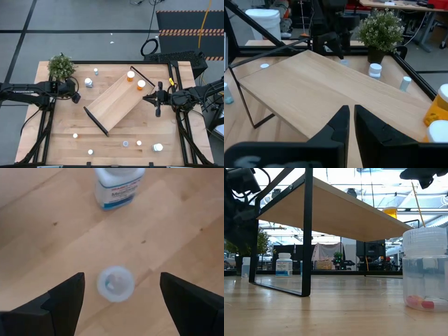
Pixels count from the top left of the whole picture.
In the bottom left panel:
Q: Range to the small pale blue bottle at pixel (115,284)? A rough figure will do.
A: 7 inches
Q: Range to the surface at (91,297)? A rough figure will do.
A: 7 inches
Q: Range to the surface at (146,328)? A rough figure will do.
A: 7 inches
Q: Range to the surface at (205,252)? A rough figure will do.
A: 8 inches
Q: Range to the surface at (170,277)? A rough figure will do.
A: 4 inches
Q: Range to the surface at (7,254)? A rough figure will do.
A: 7 inches
